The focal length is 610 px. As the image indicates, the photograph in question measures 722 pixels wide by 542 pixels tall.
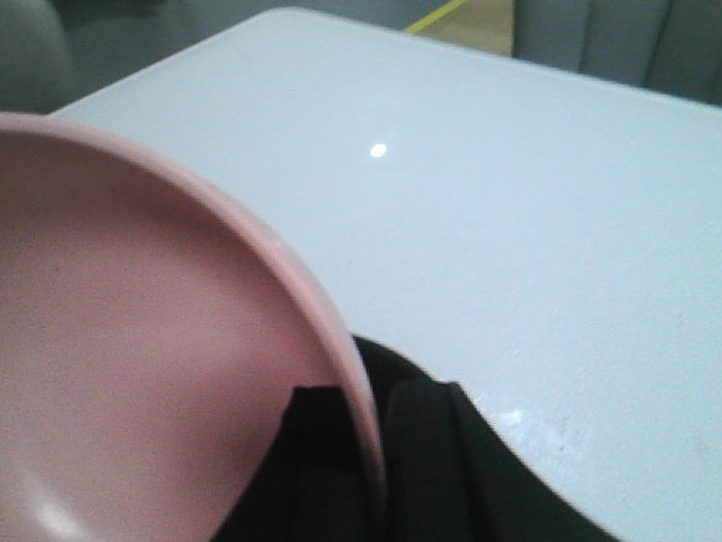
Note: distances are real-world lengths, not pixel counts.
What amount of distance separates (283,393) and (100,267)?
0.052 meters

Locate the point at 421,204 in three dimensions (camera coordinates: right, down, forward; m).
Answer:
(0.051, -0.056, 0.515)

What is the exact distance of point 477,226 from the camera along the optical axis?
1.606 ft

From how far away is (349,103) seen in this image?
2.108 ft

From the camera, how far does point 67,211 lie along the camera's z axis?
0.129 meters

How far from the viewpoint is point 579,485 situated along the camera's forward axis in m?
0.331

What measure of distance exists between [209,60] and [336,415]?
71.4 centimetres

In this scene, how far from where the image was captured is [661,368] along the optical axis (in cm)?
38.2

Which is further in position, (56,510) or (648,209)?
(648,209)

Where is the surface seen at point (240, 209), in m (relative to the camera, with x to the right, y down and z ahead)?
(-0.020, -0.010, 0.103)

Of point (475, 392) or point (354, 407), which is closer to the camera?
point (354, 407)

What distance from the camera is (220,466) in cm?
15.5

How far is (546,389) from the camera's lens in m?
0.374

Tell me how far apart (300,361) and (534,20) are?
96.8 centimetres

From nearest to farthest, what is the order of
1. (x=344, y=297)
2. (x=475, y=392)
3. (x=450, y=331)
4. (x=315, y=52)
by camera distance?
(x=475, y=392), (x=450, y=331), (x=344, y=297), (x=315, y=52)

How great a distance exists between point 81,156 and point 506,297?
1.167 feet

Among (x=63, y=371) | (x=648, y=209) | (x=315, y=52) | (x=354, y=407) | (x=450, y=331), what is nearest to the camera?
(x=354, y=407)

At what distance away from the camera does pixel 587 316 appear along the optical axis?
1.363 feet

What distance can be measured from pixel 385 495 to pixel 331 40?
29.11 inches

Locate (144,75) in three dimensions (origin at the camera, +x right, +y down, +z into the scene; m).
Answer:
(-0.253, -0.229, 0.718)

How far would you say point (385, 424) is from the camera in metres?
0.103

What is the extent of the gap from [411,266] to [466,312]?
60 mm

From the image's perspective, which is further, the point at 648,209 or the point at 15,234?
the point at 648,209
